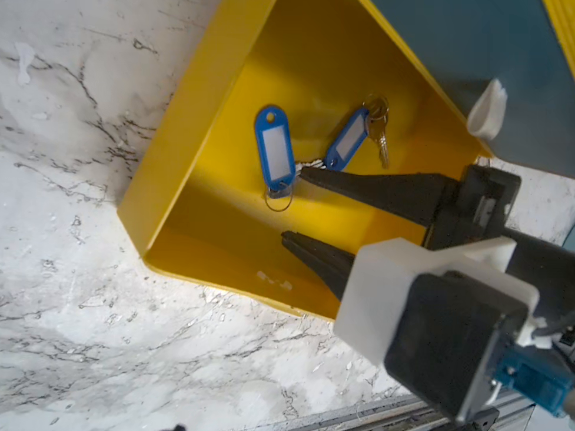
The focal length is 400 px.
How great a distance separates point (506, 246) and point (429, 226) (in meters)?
0.033

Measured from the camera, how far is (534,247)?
0.168 meters

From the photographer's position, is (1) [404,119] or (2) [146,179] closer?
(2) [146,179]

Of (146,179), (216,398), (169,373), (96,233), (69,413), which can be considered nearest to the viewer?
(146,179)

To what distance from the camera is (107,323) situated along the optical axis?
22.8 cm

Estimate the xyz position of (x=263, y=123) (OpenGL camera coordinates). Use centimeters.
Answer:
(-1.4, 5.1, -23.8)

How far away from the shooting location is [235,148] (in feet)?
0.781

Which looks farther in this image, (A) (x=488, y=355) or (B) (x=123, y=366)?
(B) (x=123, y=366)

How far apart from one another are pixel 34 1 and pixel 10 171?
0.225 feet

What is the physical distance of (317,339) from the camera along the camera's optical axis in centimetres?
33.3

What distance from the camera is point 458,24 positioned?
142 millimetres

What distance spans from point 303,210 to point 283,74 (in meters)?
0.087

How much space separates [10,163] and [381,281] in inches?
6.71

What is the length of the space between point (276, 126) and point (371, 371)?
268 millimetres

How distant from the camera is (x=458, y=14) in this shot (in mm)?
137

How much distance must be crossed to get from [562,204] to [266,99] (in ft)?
1.659

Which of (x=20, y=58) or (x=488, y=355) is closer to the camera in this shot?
(x=488, y=355)

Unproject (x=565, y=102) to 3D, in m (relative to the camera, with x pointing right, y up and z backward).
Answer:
(0.112, 0.043, -0.155)

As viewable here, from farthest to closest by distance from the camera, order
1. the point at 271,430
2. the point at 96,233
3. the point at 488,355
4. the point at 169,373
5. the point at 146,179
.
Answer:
1. the point at 271,430
2. the point at 169,373
3. the point at 96,233
4. the point at 146,179
5. the point at 488,355

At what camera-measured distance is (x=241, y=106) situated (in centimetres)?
23.2

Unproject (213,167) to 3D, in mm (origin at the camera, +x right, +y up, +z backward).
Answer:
(-42, 25, -234)

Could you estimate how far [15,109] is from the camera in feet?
0.585

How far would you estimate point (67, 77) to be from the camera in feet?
0.607
